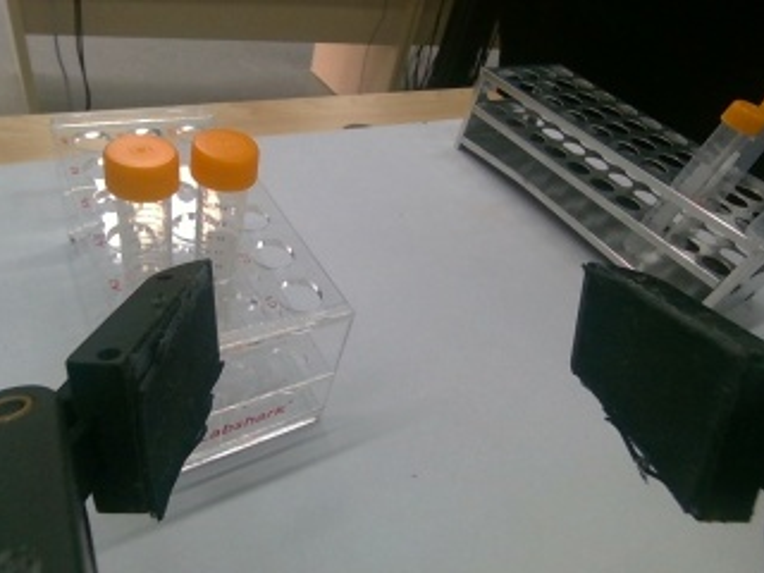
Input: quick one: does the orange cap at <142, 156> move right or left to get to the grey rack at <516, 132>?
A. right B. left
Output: A.
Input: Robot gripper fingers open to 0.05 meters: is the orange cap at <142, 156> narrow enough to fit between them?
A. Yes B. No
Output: A.
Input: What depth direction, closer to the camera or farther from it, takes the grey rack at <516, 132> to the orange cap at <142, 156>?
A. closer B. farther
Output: A.
